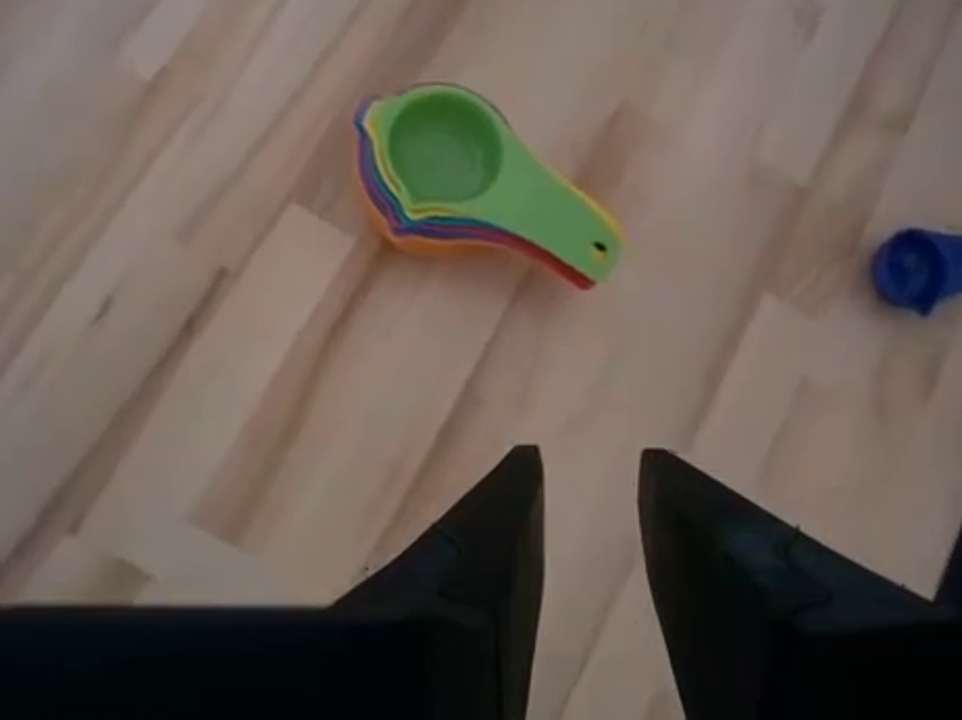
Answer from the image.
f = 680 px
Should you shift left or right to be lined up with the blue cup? Right
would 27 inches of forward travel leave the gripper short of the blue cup No
